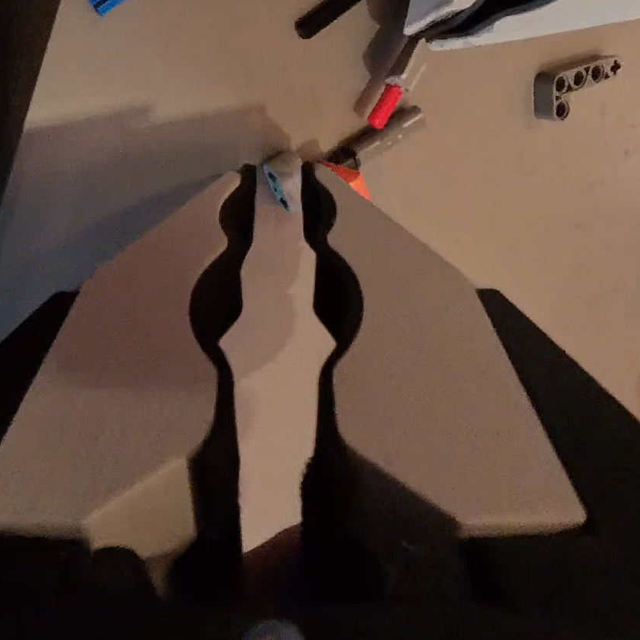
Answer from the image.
Prompt: What is the true 3D distance from the point at x=363, y=595 to the point at x=296, y=174? Spell it out.
Response: twelve centimetres

Prompt: what is the distance from camera to the point at x=312, y=128 minus the distance to the point at x=59, y=568
Spell it out.
Response: ten centimetres

Prompt: Compare the point at x=363, y=595 with the point at x=296, y=174: which one is closer to the camera?
Response: the point at x=296, y=174

Prompt: What is the direct line distance between the point at x=59, y=568 and the point at x=312, y=128? Spell it out.
Response: thirteen centimetres

